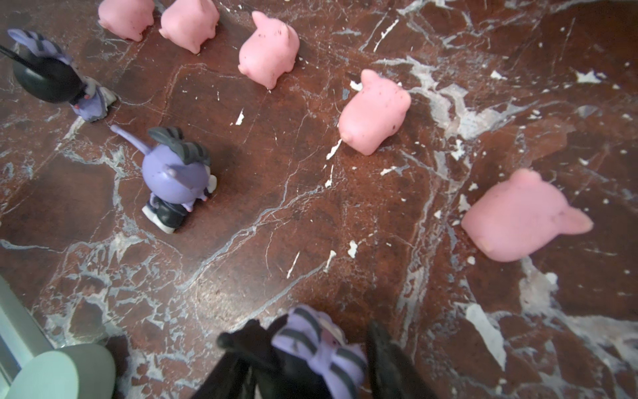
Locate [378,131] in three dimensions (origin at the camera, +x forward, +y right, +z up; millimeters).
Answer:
(125, 38, 36)

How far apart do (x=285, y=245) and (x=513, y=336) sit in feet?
0.403

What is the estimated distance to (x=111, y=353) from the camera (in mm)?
133

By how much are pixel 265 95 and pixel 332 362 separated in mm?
161

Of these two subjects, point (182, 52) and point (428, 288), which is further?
point (182, 52)

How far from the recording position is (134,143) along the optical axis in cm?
11.9

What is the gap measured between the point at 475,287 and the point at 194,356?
0.156 meters

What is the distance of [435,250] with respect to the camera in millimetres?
124

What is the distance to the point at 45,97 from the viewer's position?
153 millimetres

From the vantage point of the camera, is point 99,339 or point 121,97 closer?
point 99,339

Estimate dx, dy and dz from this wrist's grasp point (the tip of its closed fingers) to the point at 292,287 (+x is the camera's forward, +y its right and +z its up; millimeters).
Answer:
(34, -12, 5)

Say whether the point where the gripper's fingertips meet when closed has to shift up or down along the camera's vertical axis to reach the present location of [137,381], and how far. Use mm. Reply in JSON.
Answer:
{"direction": "down", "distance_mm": 45}

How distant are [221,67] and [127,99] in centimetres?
8.4

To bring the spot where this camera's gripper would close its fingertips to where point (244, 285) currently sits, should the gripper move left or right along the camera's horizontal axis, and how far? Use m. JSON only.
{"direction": "left", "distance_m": 0.041}

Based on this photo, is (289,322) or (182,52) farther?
(182,52)

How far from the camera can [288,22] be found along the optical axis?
185 mm

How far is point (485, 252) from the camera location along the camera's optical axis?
0.349 ft

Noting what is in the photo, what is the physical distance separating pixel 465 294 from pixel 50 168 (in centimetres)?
30.3

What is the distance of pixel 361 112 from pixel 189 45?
0.504ft

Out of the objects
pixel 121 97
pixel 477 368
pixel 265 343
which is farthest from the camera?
pixel 121 97

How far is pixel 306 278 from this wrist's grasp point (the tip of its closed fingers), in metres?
0.036

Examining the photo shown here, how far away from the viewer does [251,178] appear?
0.151m

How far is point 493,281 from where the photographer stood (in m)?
0.116

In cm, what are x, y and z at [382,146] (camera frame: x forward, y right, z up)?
(14.5, 4.6, 3.3)

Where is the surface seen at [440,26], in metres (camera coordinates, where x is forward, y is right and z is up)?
(0.163, 0.094, 0.118)

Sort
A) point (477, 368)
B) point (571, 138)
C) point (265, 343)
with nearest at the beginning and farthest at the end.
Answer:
point (265, 343) → point (477, 368) → point (571, 138)

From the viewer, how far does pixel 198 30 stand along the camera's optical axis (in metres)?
0.177
